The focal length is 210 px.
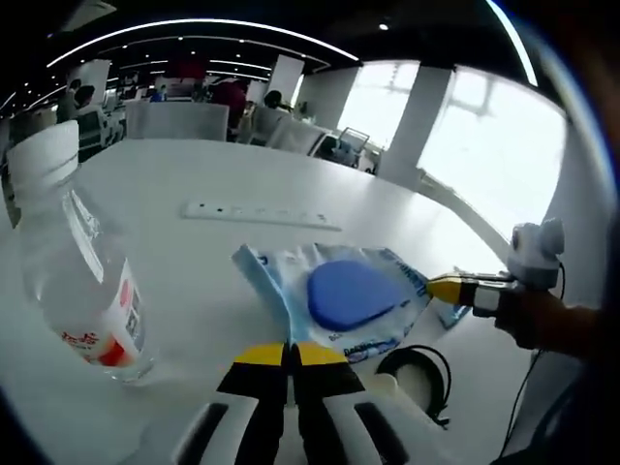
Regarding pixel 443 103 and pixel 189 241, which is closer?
pixel 189 241

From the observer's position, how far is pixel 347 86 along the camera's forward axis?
345.1 centimetres

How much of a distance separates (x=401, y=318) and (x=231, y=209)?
318 millimetres

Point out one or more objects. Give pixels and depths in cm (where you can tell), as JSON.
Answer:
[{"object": "clear plastic water bottle", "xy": [82, 281]}, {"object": "white table", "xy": [194, 174], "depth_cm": 43.6}, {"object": "flat blue-and-white plastic wipes packet", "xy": [339, 295], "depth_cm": 17.0}]

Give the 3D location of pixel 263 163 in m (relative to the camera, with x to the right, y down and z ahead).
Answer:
(-0.118, -0.253, 0.591)

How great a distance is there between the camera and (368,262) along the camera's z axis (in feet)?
0.74

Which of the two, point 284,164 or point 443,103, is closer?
point 284,164

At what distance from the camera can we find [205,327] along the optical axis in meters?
0.18

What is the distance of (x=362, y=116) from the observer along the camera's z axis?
332.1 cm

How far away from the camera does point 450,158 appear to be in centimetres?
191.0

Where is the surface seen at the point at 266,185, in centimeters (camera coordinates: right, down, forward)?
(-8.2, -14.2, 46.9)

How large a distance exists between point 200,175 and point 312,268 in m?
0.40

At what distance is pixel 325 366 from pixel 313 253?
131 mm

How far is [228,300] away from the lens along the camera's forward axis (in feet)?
0.71

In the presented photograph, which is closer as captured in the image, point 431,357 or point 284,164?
point 431,357

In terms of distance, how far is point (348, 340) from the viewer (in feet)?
0.48

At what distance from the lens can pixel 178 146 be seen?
0.60 m

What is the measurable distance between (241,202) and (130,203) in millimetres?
238
